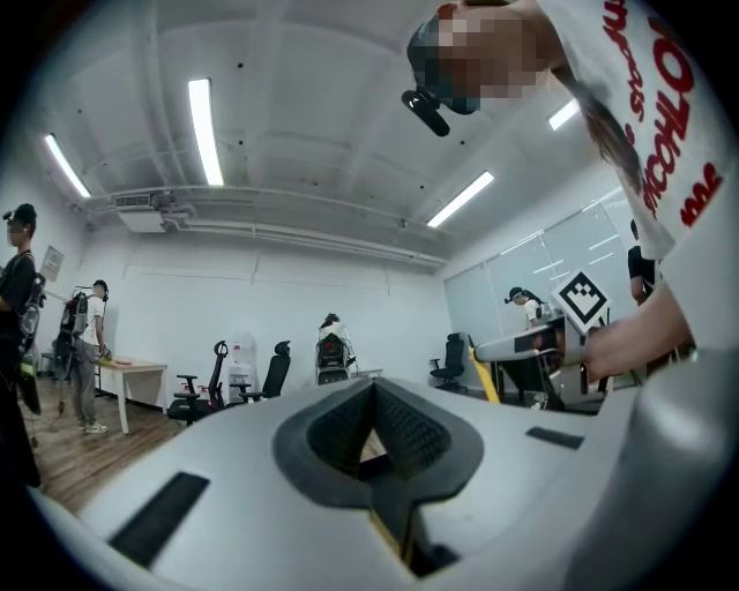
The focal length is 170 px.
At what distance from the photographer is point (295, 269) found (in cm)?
262.5

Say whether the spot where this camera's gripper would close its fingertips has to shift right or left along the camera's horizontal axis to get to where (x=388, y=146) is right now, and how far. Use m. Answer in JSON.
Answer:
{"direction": "right", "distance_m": 0.251}

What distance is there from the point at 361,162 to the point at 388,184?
0.638m

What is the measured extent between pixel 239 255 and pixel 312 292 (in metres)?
1.303

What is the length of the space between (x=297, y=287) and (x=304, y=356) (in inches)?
40.37

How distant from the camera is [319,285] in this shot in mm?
2714

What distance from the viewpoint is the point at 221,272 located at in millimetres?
2108

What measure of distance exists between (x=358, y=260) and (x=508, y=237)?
2.607m

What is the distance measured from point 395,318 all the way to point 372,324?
479 mm

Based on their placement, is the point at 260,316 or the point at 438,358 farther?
the point at 438,358

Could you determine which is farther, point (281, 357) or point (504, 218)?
point (504, 218)

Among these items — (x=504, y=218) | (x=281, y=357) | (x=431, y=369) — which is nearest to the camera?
(x=281, y=357)

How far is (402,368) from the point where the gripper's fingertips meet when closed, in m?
3.065

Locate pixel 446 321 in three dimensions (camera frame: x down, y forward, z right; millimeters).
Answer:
(575, 3502, 1626)

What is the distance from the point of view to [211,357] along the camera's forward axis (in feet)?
5.782

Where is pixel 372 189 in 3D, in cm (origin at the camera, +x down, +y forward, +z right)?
(-181.1, 273.6, 4.5)

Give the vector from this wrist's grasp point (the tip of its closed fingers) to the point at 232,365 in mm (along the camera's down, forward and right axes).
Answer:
(828, 1634, -1710)

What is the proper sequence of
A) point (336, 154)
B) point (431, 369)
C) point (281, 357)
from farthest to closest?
point (431, 369) → point (336, 154) → point (281, 357)

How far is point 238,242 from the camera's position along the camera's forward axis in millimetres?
2340

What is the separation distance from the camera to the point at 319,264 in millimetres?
2819

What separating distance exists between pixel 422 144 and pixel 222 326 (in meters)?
3.744

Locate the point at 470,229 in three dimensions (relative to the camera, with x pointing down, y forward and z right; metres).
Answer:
(-1.279, 3.001, 1.963)

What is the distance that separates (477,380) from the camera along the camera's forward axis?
2.635 metres

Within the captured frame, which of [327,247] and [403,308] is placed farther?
[403,308]

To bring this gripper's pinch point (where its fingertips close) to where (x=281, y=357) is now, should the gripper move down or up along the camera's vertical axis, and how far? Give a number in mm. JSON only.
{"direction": "down", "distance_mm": 639}

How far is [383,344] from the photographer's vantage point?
9.337 ft

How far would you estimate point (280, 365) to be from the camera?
1.650 meters
